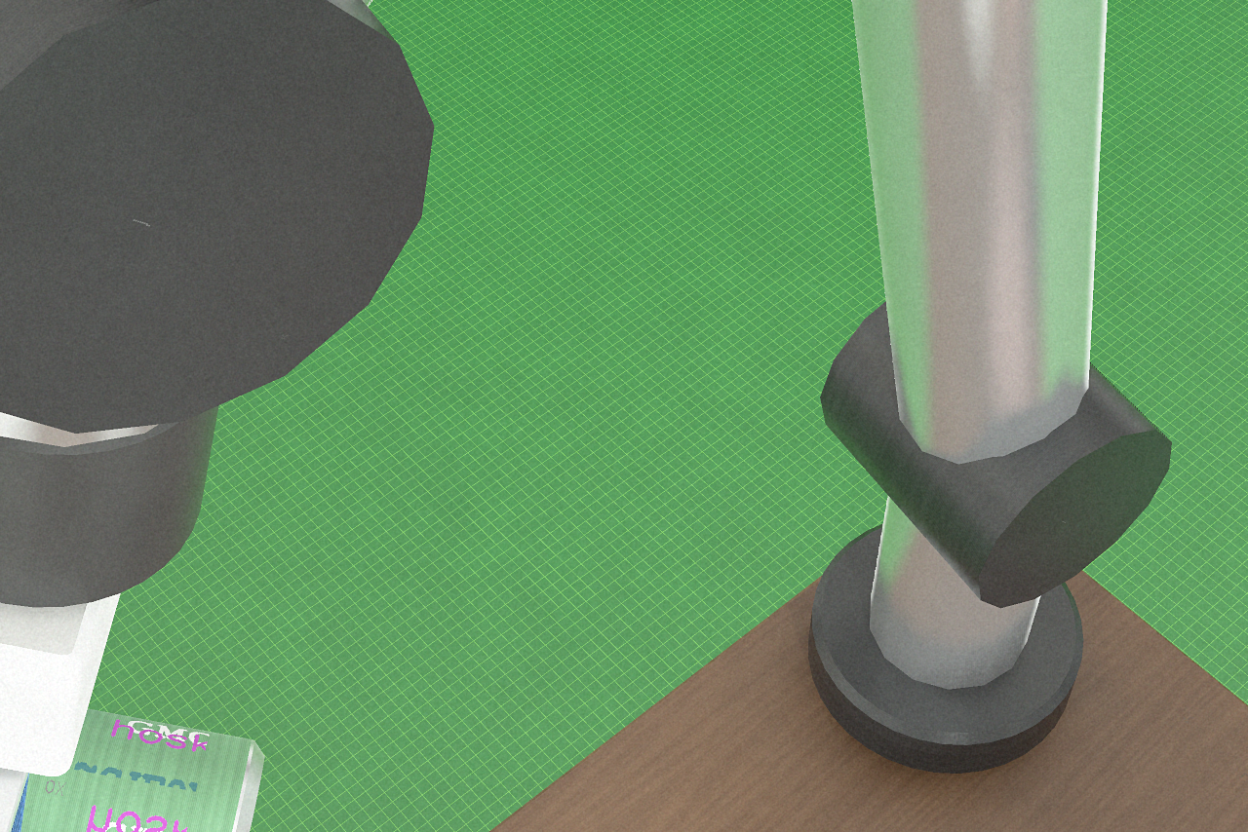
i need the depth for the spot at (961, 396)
0.652 m.
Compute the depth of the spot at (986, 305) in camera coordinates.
0.602 m.
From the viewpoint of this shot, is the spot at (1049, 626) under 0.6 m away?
No.
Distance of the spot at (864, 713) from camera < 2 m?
Yes.
